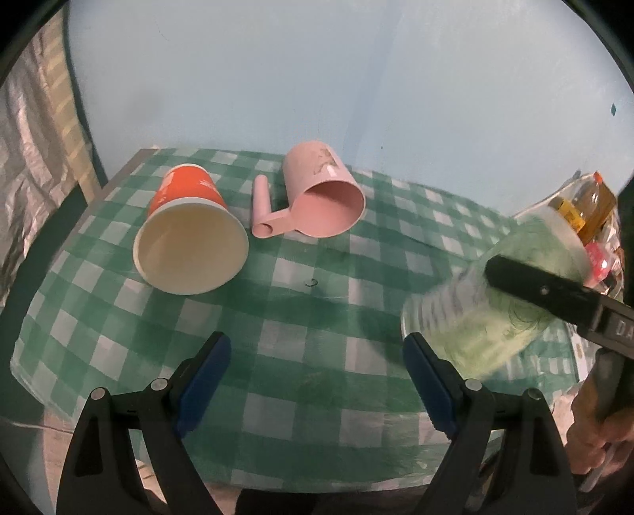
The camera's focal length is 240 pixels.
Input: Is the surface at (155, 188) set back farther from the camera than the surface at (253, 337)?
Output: Yes.
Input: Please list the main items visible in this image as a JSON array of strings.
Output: ["orange paper cup", "pink mug", "pale green cup", "checked tablecloth", "black gripper jaws", "hand"]
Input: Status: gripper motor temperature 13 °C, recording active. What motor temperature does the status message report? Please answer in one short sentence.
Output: The reported motor temperature is 13 °C.
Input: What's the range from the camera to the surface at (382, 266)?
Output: The camera is 9.9 in from the surface at (382, 266).
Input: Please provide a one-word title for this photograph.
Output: Cups
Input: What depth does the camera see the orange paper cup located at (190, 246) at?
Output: It's roughly 7.0 in from the lens.
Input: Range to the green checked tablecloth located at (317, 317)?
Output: Its depth is about 7.9 in.
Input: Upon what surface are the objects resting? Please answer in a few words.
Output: A table with a green-and-white checked cover
